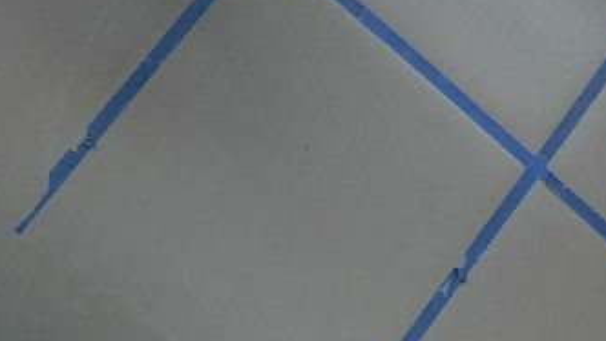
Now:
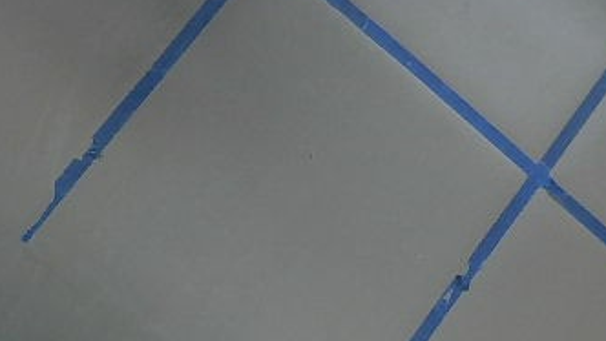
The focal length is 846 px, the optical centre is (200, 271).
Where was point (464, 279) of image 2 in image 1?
[461, 272]
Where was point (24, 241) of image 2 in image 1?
[18, 233]
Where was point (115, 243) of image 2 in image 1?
[110, 235]
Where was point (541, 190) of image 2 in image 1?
[539, 182]
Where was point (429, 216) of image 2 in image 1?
[427, 208]
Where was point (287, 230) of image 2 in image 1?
[283, 222]
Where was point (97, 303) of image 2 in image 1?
[92, 295]
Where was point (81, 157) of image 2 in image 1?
[75, 148]
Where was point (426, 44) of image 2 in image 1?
[424, 35]
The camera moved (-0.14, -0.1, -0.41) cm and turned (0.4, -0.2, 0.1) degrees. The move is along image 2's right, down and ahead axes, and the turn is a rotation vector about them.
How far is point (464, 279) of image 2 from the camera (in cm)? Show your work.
In image 1: (461, 272)
Lens distortion: small
Corrected for the turn = (461, 272) rotated by (-0.4, 0.2, -0.1) degrees = (464, 277)
Shift in y = 277 - 279 = -2 px, too small to triangulate
Estimated depth ~ 55.6 cm
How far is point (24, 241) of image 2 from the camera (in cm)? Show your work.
In image 1: (18, 233)
Lens distortion: small
Corrected for the turn = (18, 233) rotated by (-0.4, 0.2, -0.1) degrees = (21, 239)
Shift in x = 21 - 24 = -3 px, too small to triangulate
Estimated depth ~ 50.7 cm
